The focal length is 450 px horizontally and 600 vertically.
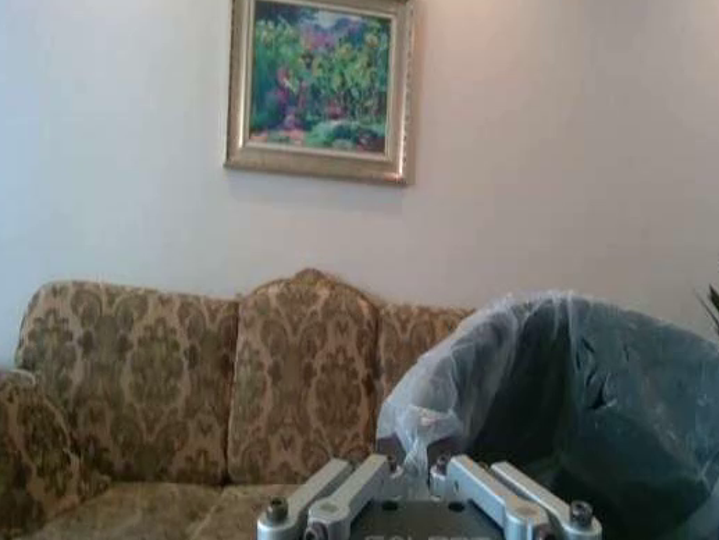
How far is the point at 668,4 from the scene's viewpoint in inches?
86.64

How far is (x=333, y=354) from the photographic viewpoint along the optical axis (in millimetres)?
1713

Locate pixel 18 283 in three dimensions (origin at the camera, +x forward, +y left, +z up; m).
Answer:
(1.950, 1.413, -0.044)

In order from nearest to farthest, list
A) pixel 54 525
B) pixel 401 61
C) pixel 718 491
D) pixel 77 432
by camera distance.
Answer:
pixel 718 491
pixel 54 525
pixel 77 432
pixel 401 61

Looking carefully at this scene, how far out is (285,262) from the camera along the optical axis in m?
2.026

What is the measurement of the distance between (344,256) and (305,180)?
0.309 m

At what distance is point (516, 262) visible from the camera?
2.096 metres

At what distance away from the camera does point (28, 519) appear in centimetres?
122.0

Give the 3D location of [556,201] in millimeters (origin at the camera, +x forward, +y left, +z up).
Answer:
(2123, -947, 249)

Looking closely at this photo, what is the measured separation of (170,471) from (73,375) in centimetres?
42.4

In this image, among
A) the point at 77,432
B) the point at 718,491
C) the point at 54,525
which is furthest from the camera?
the point at 77,432

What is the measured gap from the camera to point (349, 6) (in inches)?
80.89

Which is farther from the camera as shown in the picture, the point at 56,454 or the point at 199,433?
the point at 199,433

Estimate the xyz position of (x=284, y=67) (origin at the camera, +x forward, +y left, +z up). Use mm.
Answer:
(2037, 330, 665)

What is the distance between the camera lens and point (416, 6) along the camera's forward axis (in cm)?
208.2

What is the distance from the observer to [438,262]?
2071mm

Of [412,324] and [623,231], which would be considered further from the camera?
[623,231]

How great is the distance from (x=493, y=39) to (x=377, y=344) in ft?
4.036

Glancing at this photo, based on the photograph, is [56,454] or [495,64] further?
[495,64]

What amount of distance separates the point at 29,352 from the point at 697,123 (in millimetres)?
3022

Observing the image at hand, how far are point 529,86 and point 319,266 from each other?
118.4 centimetres

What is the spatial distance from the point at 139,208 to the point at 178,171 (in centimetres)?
19.9

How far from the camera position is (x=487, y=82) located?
211.9 cm
